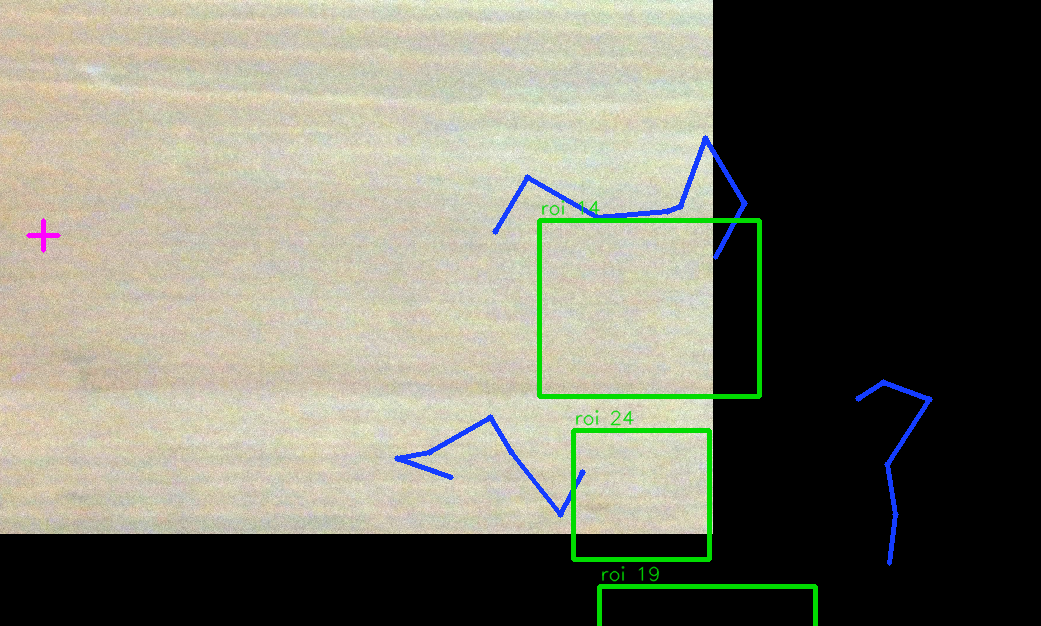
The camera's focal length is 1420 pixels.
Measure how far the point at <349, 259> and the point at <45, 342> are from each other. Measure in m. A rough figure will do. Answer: 0.06
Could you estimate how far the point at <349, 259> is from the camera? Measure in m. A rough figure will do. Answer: 0.26
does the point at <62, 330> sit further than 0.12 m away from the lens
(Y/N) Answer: Y
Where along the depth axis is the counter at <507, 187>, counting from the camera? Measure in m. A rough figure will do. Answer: 0.26
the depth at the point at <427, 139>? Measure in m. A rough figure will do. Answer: 0.26
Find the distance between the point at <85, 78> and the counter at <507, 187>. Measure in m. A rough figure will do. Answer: 0.08
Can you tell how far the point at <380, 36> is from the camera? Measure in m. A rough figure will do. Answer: 0.26
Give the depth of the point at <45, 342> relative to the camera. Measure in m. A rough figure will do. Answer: 0.26
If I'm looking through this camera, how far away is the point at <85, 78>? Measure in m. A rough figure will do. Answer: 0.26
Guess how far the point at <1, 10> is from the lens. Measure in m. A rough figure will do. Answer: 0.27
